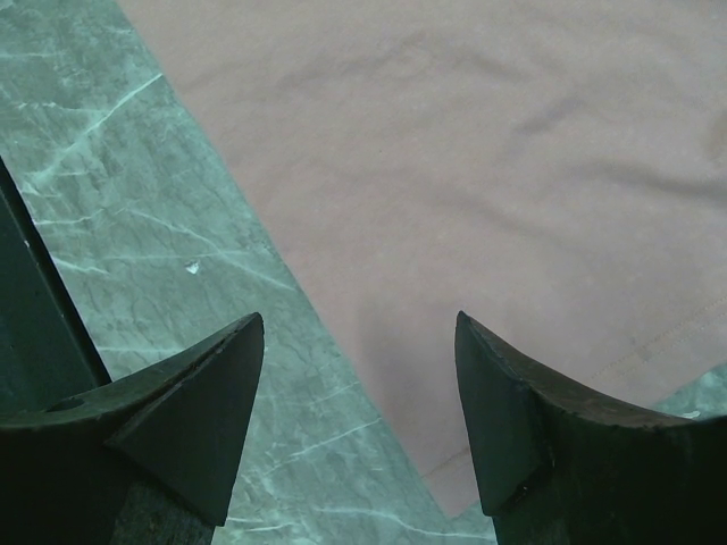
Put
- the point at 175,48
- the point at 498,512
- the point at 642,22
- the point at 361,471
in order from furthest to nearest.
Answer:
1. the point at 361,471
2. the point at 175,48
3. the point at 642,22
4. the point at 498,512

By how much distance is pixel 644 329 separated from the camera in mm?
215

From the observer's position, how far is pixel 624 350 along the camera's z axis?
21.7cm

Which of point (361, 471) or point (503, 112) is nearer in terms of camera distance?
point (503, 112)

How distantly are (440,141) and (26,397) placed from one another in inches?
10.54

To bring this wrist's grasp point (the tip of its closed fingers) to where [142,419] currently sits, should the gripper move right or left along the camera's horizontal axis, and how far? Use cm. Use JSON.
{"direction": "left", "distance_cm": 3.2}

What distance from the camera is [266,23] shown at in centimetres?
21.1

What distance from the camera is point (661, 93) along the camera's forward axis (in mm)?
199

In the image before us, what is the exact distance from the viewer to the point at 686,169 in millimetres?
202

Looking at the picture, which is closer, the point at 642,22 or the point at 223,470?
the point at 223,470

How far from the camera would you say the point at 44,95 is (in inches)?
8.96

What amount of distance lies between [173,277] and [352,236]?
0.323 feet

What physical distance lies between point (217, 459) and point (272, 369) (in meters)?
0.132

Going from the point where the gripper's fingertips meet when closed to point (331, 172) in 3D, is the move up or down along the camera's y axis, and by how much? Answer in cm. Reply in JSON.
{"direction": "up", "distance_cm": 6.6}

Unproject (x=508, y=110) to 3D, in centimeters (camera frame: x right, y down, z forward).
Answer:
(6.3, -7.4, 20.6)

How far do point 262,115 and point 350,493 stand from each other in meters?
0.204

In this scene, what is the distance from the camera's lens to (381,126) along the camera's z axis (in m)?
0.213

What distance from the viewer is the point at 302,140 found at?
21.7cm

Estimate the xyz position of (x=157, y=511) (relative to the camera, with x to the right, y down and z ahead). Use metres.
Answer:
(-0.038, 0.043, 0.078)

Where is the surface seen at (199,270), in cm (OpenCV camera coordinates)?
(-9.0, 0.0, 23.3)

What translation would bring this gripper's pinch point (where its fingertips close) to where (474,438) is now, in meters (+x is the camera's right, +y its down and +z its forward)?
(0.033, 0.027, -0.030)

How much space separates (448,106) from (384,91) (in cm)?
3.1

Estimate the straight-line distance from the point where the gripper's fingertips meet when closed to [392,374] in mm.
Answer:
90

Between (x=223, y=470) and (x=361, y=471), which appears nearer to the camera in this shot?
(x=223, y=470)

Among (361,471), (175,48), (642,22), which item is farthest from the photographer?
(361,471)

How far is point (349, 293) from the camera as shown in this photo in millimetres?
226

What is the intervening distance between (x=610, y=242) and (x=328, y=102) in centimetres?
15.0
